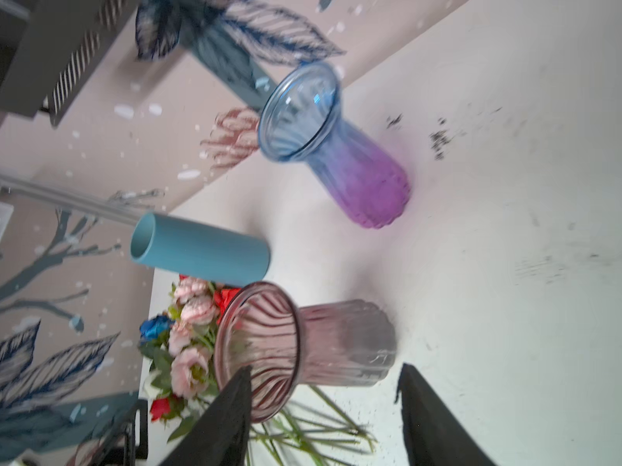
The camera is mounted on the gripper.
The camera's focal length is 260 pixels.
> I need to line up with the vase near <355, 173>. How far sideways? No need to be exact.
right by 0.04 m
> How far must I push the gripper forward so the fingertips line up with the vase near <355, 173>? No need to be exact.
0.24 m
